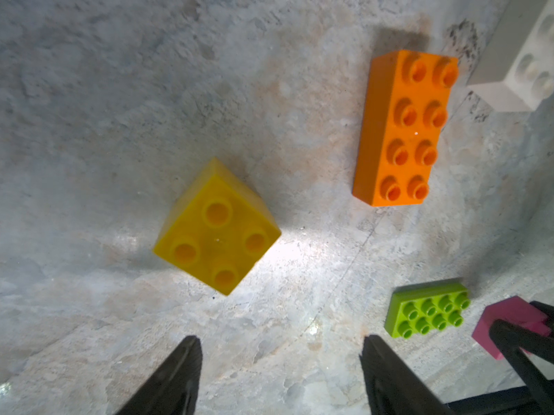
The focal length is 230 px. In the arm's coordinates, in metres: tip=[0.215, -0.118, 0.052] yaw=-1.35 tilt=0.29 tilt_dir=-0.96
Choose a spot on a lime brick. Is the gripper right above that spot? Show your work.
Lime brick: pixel (427, 309)
Going straight down, the gripper lands at: (261, 278)
Gap right in the picture ≈ 0.118 m
Gap up in the picture ≈ -0.040 m
Picture right, in the arm's axes = (cos(yaw), sin(yaw)) = (cos(-1.35), sin(-1.35)) = (0.219, -0.976)
Picture up, in the arm's axes = (-sin(yaw), cos(yaw)) = (0.976, 0.219)
Move = gap right * picture right + gap up * picture up = 0.118 * (0.219, -0.976) + (-0.040) * (0.976, 0.219) = (-0.013, -0.124) m
Target = tip + move = (0.215, -0.118) + (-0.013, -0.124) = (0.202, -0.242) m
Length of the move = sqrt((-0.013)^2 + (-0.124)^2) = 0.125 m
Lined up (within 0.02 m)? 0.125 >= 0.02, so no
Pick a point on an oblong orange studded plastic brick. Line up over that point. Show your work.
Oblong orange studded plastic brick: pixel (411, 78)
Going straight down, the gripper lands at: (261, 278)
Gap right in the picture ≈ 0.061 m
Gap up in the picture ≈ 0.095 m
Picture right, in the arm's axes = (cos(yaw), sin(yaw)) = (cos(-1.35), sin(-1.35)) = (0.219, -0.976)
Picture up, in the arm's axes = (-sin(yaw), cos(yaw)) = (0.976, 0.219)
Move = gap right * picture right + gap up * picture up = 0.061 * (0.219, -0.976) + 0.095 * (0.976, 0.219) = (0.106, -0.039) m
Target = tip + move = (0.215, -0.118) + (0.106, -0.039) = (0.321, -0.157) m
Length of the move = sqrt(0.106^2 + (-0.039)^2) = 0.113 m
Already lined up (within 0.02 m)? 0.113 >= 0.02, so no
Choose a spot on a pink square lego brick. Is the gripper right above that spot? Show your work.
Pink square lego brick: pixel (512, 310)
Going straight down, the gripper lands at: (261, 278)
Gap right in the picture ≈ 0.180 m
Gap up in the picture ≈ -0.042 m
Picture right, in the arm's axes = (cos(yaw), sin(yaw)) = (cos(-1.35), sin(-1.35)) = (0.219, -0.976)
Picture up, in the arm's axes = (-sin(yaw), cos(yaw)) = (0.976, 0.219)
Move = gap right * picture right + gap up * picture up = 0.180 * (0.219, -0.976) + (-0.042) * (0.976, 0.219) = (-0.002, -0.185) m
Target = tip + move = (0.215, -0.118) + (-0.002, -0.185) = (0.213, -0.303) m
Length of the move = sqrt((-0.002)^2 + (-0.185)^2) = 0.185 m
Lined up (within 0.02 m)? 0.185 >= 0.02, so no
